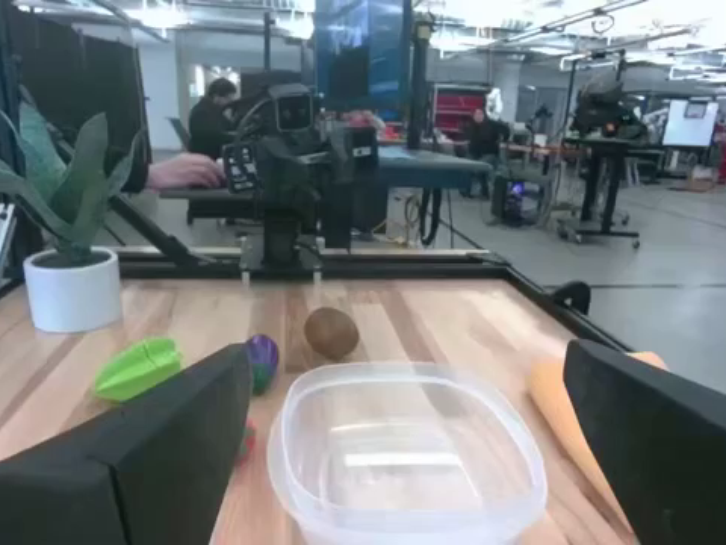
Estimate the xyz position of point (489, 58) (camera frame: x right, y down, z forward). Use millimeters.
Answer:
(1238, -2097, 4810)

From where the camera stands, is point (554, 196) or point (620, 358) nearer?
point (620, 358)

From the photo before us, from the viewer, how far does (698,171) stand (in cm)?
560.9

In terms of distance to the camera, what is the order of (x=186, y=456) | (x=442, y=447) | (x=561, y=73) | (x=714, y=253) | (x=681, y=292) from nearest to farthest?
(x=186, y=456)
(x=442, y=447)
(x=681, y=292)
(x=714, y=253)
(x=561, y=73)

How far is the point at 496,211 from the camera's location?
17.194ft

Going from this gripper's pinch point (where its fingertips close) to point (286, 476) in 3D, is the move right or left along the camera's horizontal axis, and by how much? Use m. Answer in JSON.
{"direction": "left", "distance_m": 0.055}

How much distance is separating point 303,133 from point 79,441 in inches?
21.80

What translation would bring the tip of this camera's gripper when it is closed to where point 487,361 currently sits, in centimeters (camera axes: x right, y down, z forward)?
(12.6, 7.7, 42.7)

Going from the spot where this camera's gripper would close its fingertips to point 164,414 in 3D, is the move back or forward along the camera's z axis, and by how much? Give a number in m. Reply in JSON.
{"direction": "back", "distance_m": 0.037}

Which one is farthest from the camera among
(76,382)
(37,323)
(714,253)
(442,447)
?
(714,253)

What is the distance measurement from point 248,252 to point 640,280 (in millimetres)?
3701

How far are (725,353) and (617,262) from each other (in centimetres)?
156.0

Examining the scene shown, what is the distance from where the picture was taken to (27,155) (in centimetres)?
53.5

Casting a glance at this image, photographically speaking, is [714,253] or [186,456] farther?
[714,253]

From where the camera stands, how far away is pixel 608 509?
0.333m

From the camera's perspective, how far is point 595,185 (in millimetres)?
4645

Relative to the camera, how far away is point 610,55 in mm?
4974

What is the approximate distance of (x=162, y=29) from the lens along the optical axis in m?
4.082

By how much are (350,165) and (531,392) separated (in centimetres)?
31.0

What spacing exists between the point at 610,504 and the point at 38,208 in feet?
1.913

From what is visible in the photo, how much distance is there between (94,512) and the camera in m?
0.055

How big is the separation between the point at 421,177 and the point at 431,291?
549 millimetres

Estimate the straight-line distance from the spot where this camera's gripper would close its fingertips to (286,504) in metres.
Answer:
0.214

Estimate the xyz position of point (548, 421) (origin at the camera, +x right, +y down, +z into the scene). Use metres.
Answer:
(0.159, 0.128, 0.420)

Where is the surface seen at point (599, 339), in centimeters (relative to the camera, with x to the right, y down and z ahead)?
(27.8, 7.9, 57.4)

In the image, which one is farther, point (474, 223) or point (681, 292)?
point (474, 223)

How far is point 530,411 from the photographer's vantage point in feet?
1.459
